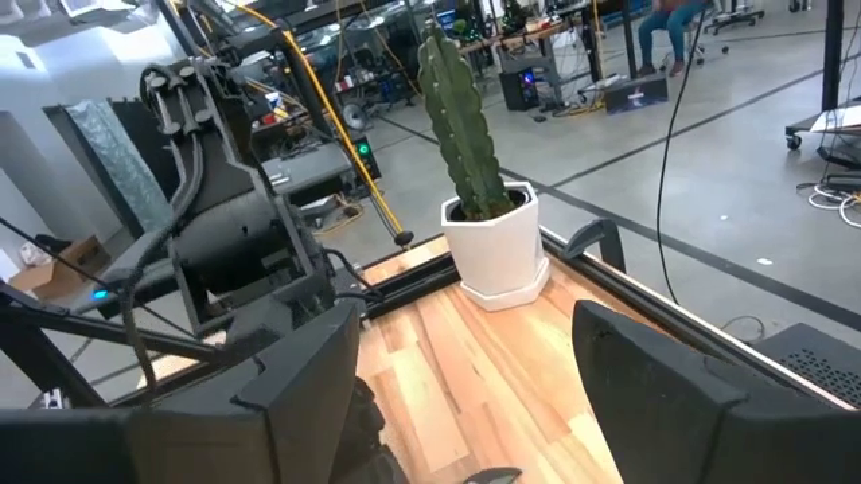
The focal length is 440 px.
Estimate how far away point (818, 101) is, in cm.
283.8
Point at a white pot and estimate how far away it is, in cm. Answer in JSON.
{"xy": [494, 246], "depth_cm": 55.6}
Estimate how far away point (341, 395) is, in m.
0.09
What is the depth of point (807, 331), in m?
0.61
